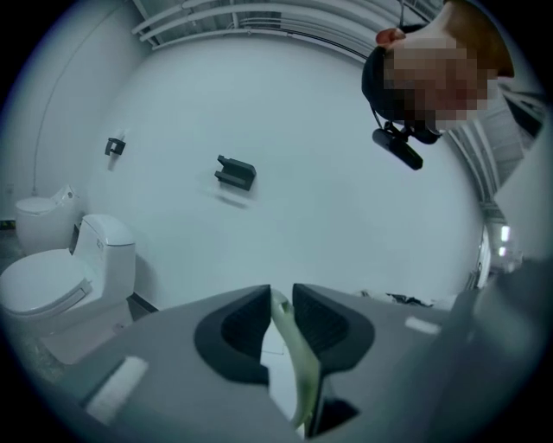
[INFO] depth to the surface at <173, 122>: 58.5 centimetres
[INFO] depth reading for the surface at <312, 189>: 63.6 centimetres
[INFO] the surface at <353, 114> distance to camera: 64.1 centimetres
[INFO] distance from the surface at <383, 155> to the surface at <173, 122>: 138.8 centimetres
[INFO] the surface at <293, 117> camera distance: 62.3 centimetres
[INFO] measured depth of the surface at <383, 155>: 65.5 centimetres
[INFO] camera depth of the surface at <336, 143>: 63.8 centimetres
